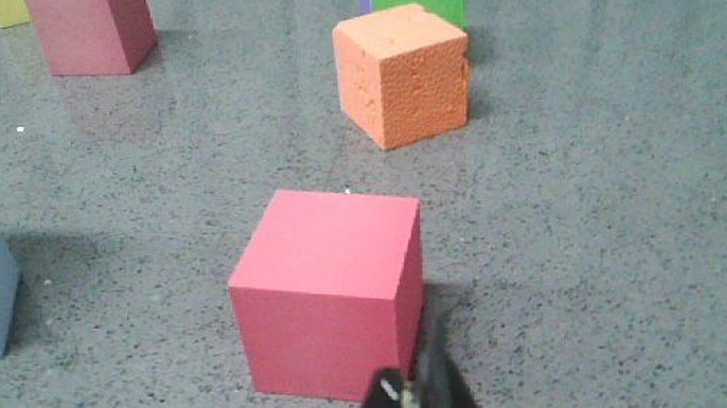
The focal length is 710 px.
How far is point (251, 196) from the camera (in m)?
0.40
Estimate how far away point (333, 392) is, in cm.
28.5
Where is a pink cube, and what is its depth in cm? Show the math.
Pixel: (88, 10)
Opposite edges: (39, 36), (146, 5)
Apparent span = sqrt((146 - 39)**2 + (36 - 5)**2) = 111 px
Real span ~ 7.9 cm
Depth = focal length * real span / apparent span = 710 * 7.9 / 111 = 50.5 cm
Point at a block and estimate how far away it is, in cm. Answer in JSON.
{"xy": [326, 284], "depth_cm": 25.4}
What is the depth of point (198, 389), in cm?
29.5
